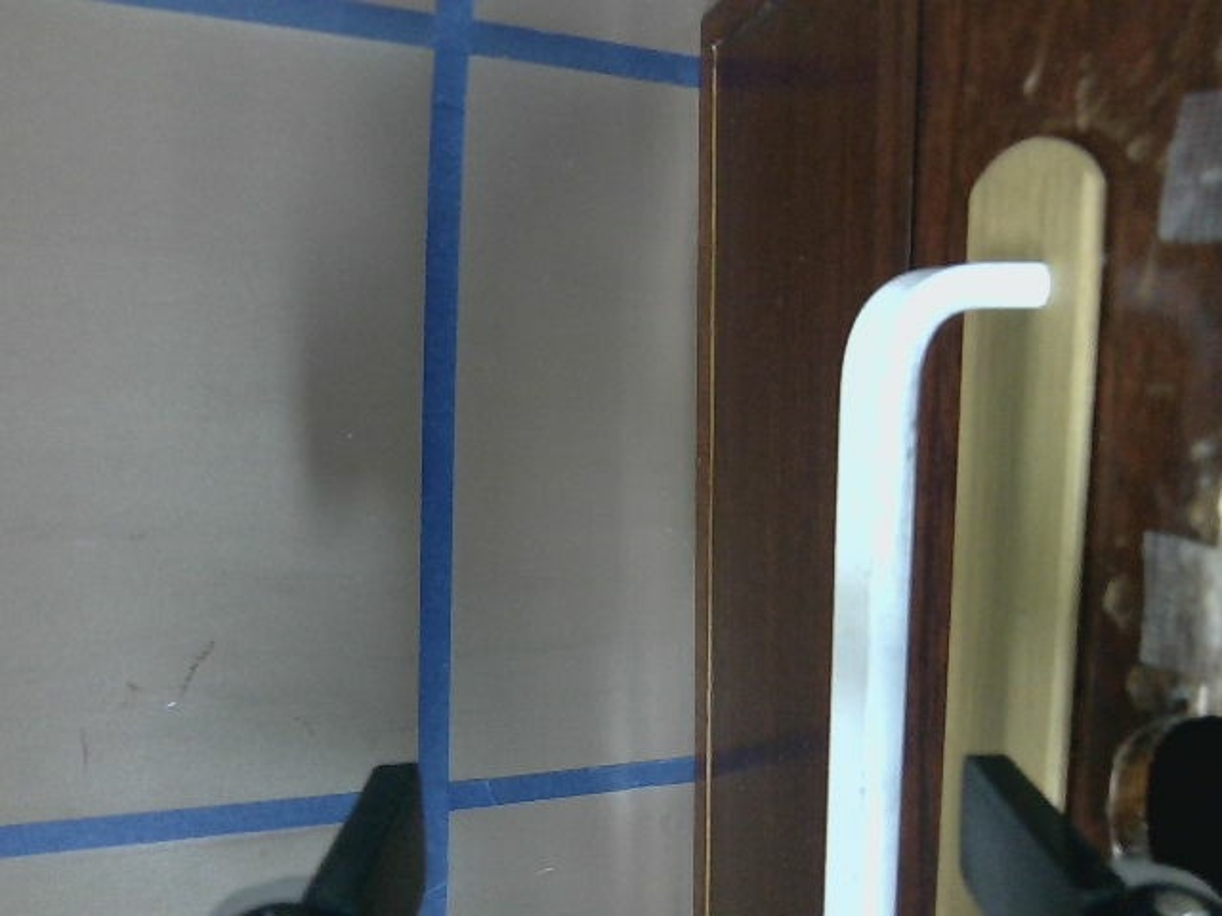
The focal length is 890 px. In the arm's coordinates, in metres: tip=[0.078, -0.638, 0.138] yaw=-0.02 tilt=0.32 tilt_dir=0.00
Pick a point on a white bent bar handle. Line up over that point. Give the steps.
White bent bar handle: pixel (873, 575)
Where the gripper would land: (525, 594)
Gap right in the image ≈ 0.027 m
Gap up in the image ≈ 0.039 m
Image right, in the arm's axes = (cos(yaw), sin(yaw)) = (cos(-0.02), sin(-0.02)) = (1.000, -0.020)
Image up, in the arm's axes = (-sin(yaw), cos(yaw)) = (0.020, 1.000)
Move = gap right × image right + gap up × image up = 0.027 × (1.000, -0.020) + 0.039 × (0.020, 1.000) = (0.028, 0.038) m
Target = tip + move = (0.078, -0.638) + (0.028, 0.038) = (0.106, -0.600) m
Distance to move = √(0.028² + 0.038²) = 0.047 m
Lined up to begin with (within 0.02 m)? 0.047 ≥ 0.02, so no
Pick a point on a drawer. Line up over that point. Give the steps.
Drawer: pixel (1146, 344)
Where the gripper would land: (525, 594)
Gap right in the image ≈ 0.057 m
Gap up in the image ≈ 0.076 m
Image right, in the arm's axes = (cos(yaw), sin(yaw)) = (cos(-0.02), sin(-0.02)) = (1.000, -0.020)
Image up, in the arm's axes = (-sin(yaw), cos(yaw)) = (0.020, 1.000)
Move = gap right × image right + gap up × image up = 0.057 × (1.000, -0.020) + 0.076 × (0.020, 1.000) = (0.059, 0.075) m
Target = tip + move = (0.078, -0.638) + (0.059, 0.075) = (0.137, -0.563) m
Distance to move = √(0.059² + 0.075²) = 0.095 m
Lined up to begin with (within 0.02 m)? 0.095 ≥ 0.02, so no
